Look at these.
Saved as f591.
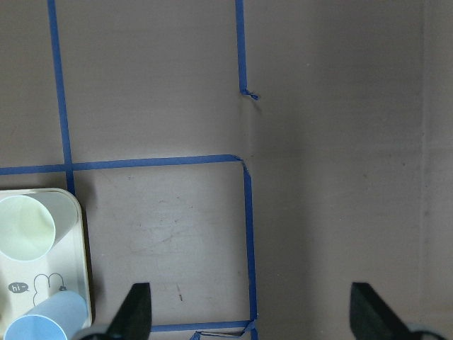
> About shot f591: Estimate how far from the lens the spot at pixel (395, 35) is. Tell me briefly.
Estimated at 42.7 centimeters.
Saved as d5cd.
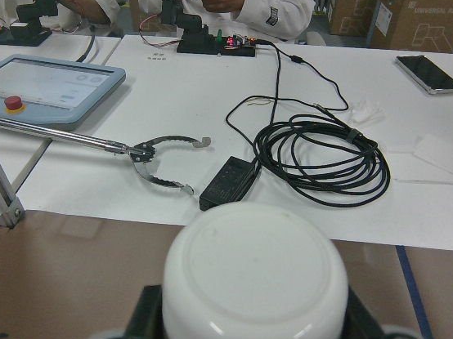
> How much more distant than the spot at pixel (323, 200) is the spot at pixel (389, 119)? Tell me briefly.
The spot at pixel (389, 119) is 16.5 centimeters farther back.
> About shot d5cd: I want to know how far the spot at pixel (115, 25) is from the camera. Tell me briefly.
It's roughly 135.6 centimeters from the lens.
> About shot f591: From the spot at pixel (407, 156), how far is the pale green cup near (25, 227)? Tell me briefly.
Roughly 52.1 centimeters in a straight line.
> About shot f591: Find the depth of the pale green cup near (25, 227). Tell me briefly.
It's about 43.4 centimeters away.
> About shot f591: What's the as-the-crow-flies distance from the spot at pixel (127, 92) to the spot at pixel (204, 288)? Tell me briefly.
28.9 centimeters or so.
